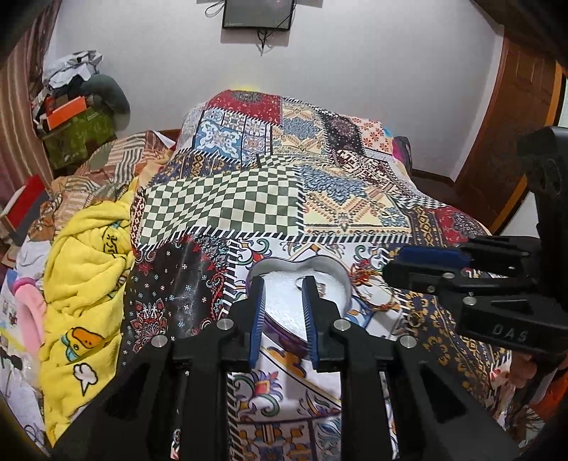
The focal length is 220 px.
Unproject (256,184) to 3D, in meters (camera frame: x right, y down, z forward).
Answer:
(-0.040, -0.061, 0.301)

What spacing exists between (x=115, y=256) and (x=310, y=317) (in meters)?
0.366

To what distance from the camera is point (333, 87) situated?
3.953 ft

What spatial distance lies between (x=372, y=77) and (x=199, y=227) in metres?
1.533

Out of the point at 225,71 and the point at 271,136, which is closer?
the point at 271,136

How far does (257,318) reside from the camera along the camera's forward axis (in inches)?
3.30

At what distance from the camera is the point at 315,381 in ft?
0.494

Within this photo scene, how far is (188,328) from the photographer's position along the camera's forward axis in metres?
0.186

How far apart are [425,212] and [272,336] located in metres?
0.322

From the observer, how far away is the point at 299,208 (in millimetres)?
296

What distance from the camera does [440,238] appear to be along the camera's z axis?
1.004 feet

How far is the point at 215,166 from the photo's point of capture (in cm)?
46.1

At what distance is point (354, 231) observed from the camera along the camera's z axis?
28.2 cm

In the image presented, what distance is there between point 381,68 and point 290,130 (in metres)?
1.125

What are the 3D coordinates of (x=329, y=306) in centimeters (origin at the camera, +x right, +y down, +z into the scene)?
(2.0, 3.6, 9.4)

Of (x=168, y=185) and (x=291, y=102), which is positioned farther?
(x=291, y=102)

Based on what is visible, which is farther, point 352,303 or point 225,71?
point 225,71
